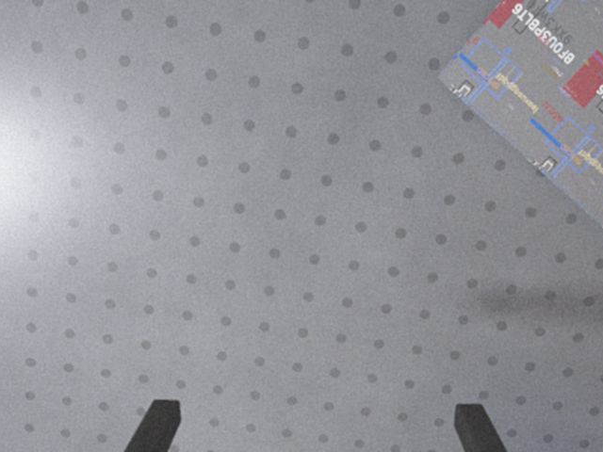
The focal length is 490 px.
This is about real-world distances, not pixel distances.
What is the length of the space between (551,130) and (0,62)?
261 mm

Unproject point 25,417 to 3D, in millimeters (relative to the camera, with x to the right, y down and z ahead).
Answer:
(-155, 108, 282)

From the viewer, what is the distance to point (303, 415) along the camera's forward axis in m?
0.27

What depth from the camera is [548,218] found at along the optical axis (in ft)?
0.78

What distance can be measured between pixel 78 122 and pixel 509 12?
0.21 meters

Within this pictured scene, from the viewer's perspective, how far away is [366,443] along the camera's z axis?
0.896ft

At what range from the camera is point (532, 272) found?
9.65 inches

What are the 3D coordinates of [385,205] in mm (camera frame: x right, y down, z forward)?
(42, -10, 242)

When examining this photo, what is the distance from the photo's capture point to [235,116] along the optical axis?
23.7 centimetres

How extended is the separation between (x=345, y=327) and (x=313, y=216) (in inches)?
2.47

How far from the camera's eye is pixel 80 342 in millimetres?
269

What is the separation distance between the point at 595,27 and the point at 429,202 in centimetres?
10.5

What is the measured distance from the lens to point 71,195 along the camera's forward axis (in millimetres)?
250

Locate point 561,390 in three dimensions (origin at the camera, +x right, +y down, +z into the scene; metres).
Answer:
(0.142, 0.090, 0.259)

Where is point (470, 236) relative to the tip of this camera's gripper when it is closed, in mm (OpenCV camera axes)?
(80, -55, 84)

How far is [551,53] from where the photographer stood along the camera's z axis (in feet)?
0.69

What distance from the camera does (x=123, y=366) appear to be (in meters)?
0.27

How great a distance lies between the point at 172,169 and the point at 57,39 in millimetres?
79

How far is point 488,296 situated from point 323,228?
93 millimetres

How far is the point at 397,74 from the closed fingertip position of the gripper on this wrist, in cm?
15.4
